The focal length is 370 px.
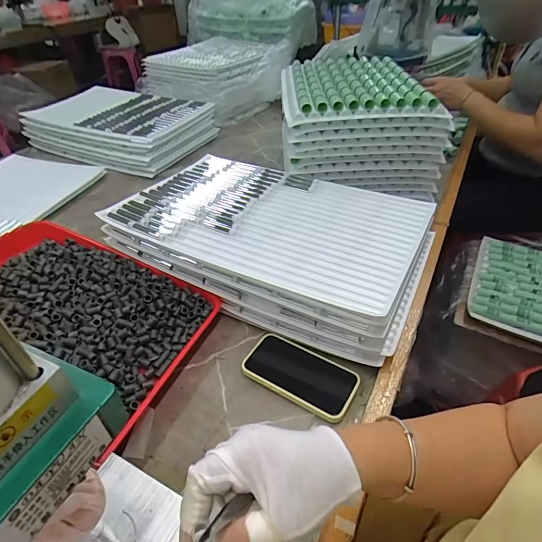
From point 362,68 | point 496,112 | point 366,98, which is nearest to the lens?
point 366,98

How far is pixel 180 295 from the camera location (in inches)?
22.83

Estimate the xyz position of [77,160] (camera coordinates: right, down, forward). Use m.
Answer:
(-0.565, -0.322, 1.090)

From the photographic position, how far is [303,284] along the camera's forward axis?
497mm

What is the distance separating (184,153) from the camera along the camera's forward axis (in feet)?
3.537

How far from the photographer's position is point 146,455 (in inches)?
17.29

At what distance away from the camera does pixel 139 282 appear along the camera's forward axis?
0.583m

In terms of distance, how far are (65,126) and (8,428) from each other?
1.130m

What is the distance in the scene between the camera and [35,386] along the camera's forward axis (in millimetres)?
185

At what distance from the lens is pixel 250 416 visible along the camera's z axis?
0.475 metres

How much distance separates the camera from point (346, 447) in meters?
0.262

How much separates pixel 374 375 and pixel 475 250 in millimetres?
700

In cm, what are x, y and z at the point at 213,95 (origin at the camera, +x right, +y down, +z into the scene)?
(-19.1, -58.2, 123.9)

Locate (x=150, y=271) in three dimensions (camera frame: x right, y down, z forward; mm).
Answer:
(-197, 0, 613)

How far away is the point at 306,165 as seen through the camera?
0.766m

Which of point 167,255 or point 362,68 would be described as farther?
point 362,68

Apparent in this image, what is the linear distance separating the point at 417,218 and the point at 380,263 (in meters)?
0.150

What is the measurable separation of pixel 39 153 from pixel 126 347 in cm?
95.0

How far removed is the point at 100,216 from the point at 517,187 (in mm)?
1019

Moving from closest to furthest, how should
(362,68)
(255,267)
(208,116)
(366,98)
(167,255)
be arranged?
1. (255,267)
2. (167,255)
3. (366,98)
4. (362,68)
5. (208,116)

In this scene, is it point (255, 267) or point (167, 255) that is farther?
point (167, 255)

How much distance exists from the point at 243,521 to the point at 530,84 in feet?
3.832

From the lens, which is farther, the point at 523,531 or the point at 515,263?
the point at 515,263
